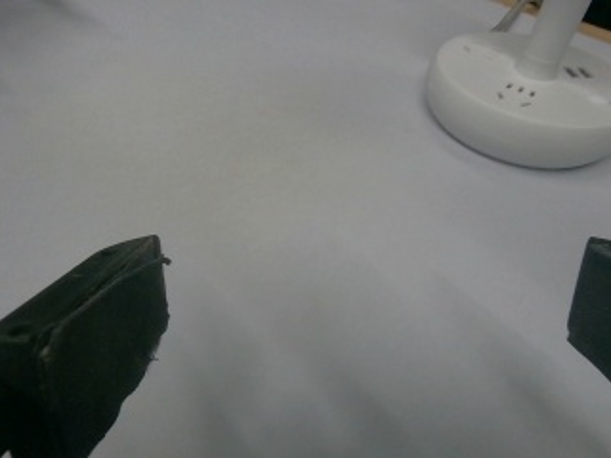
The offset in depth of the spot at (421,102) relative to the spot at (273,394) is 127 mm.
The spot at (273,380) is at a depth of 139 mm.
The distance from the camera to the spot at (62,102) is 247 mm.
The vector from the spot at (273,380) to the spot at (379,180) has a length of 114 mm.
The spot at (31,140) is at a depth of 222 mm.
The camera's distance to the spot at (379,180) comes out to 210 mm.
Looking through the camera, the spot at (505,144) is about 212 mm away.
The spot at (505,144) and the spot at (62,102) are 250 mm apart.
